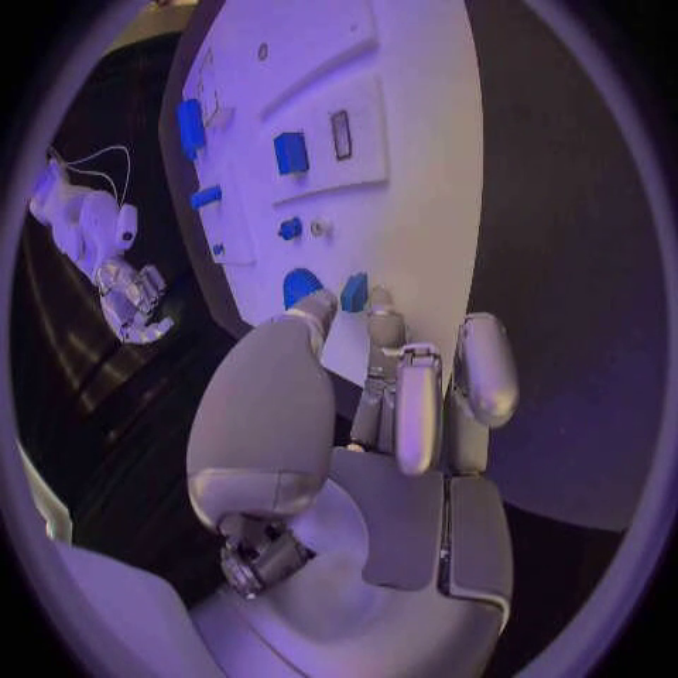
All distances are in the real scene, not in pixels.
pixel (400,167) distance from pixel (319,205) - 6.8 centimeters.
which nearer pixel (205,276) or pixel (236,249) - Pixel (236,249).
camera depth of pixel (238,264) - 26.2 centimeters.
